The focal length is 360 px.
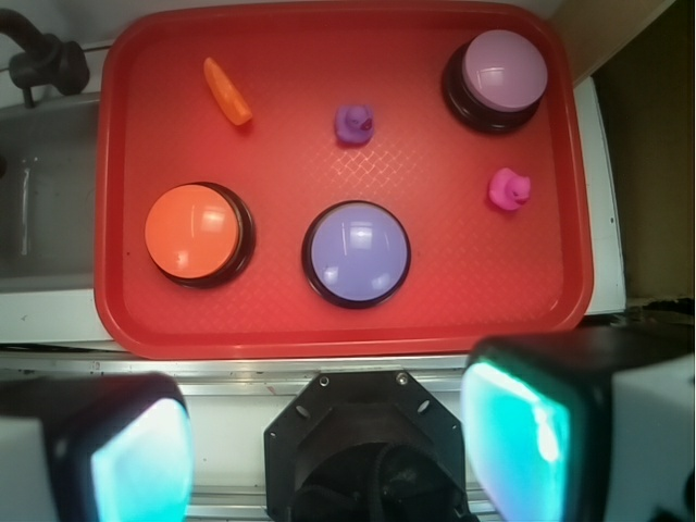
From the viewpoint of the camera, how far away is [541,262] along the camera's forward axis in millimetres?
305

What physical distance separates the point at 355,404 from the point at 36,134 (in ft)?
1.223

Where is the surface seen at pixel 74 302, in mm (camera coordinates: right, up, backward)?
(-218, -31, -294)

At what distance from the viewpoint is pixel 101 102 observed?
0.974ft

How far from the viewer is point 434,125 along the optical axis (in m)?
0.311

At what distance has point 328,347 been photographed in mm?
287

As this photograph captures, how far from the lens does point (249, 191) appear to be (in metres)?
0.301

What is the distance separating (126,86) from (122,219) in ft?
0.397

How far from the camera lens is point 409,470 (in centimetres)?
21.3

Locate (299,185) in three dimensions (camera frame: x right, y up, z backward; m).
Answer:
(-0.026, 0.068, -0.303)

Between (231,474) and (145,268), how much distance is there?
7.24 inches

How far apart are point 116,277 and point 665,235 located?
452 mm

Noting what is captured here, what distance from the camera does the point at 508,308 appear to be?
0.301 meters

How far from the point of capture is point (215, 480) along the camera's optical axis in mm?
283

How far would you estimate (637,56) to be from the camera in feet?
0.878

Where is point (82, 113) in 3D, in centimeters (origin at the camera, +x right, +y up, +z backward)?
(-22.6, 13.9, -30.8)

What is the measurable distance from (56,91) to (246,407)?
13.20 inches

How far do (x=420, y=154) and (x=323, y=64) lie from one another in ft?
0.386
